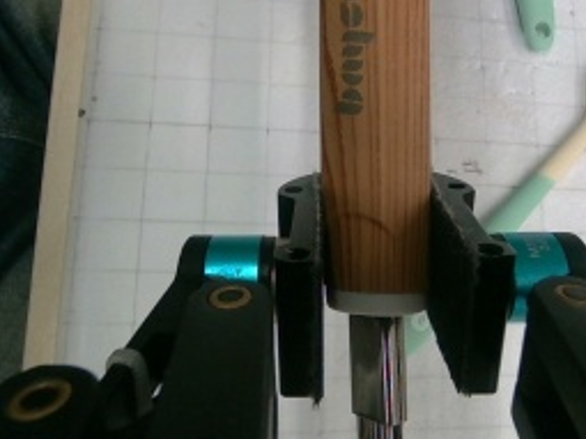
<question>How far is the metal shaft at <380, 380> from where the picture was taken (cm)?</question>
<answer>Around 9.2 cm.</answer>
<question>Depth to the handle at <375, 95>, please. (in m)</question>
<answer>Somewhere near 0.082 m.</answer>
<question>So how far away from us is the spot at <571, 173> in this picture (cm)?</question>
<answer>It's 21.5 cm away.</answer>
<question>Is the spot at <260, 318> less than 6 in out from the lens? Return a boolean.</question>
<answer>True</answer>
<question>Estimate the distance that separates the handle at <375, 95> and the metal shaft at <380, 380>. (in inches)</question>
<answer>They're about 2.0 in apart.</answer>
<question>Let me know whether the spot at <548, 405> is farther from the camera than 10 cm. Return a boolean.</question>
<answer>False</answer>
